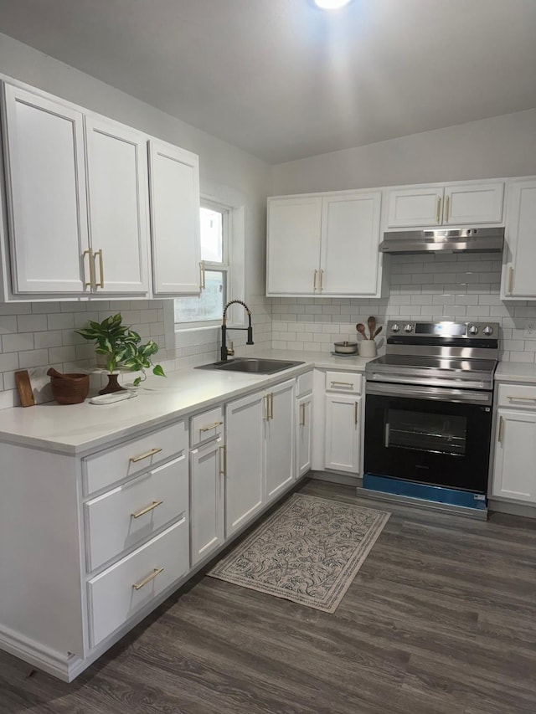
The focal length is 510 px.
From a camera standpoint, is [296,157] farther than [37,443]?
Yes

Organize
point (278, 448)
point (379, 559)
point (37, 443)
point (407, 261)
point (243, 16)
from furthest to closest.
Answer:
point (407, 261) > point (278, 448) > point (379, 559) > point (243, 16) > point (37, 443)

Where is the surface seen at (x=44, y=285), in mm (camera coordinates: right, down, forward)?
(-850, -274, 1942)

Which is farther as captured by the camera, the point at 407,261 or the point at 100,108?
the point at 407,261

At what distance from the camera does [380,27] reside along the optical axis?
236 centimetres

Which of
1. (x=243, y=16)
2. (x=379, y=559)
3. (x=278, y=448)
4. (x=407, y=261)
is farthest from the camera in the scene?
(x=407, y=261)

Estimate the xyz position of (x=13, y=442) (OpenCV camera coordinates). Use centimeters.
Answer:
(-93, 31, 186)

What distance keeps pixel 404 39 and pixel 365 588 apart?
2.69m

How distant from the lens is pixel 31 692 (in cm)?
183

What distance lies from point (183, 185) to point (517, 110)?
2.41 meters

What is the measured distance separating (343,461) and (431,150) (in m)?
2.40

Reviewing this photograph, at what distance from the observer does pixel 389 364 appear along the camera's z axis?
11.4 feet

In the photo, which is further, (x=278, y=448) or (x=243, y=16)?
(x=278, y=448)

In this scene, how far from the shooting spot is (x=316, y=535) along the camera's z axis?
300cm

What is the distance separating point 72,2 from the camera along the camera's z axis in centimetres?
194

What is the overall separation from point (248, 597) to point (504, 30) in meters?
2.98

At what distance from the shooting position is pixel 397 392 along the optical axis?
3416mm

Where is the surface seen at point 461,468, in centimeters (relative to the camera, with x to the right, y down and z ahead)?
(125, 72, 329)

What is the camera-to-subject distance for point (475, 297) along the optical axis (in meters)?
3.78

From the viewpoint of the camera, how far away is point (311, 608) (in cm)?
234

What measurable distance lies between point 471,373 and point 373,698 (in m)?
2.00

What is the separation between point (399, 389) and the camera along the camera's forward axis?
3408 millimetres

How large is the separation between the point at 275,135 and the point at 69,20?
6.18 ft
